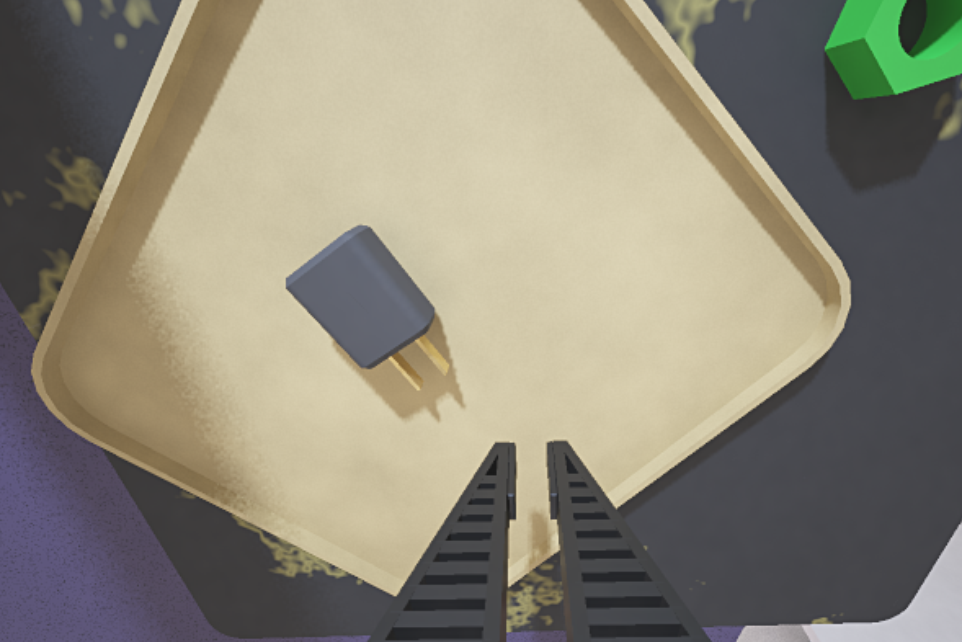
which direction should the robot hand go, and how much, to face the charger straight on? Just 5.4 centimeters left and 4.9 centimeters up.
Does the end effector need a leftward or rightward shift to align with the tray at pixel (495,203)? Left, I think.
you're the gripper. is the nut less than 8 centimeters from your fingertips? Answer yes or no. No
